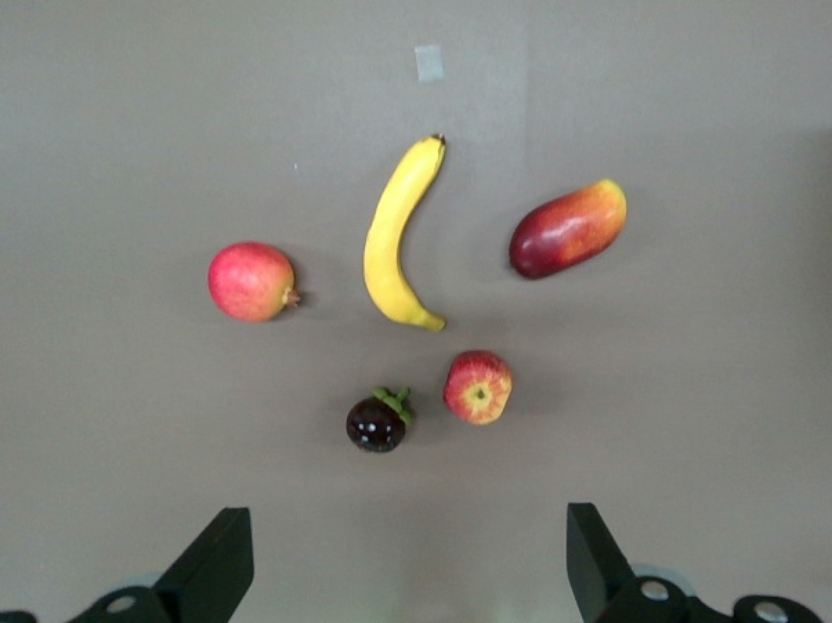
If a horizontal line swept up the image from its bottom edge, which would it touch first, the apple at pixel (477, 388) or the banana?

the apple

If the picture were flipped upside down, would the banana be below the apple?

yes

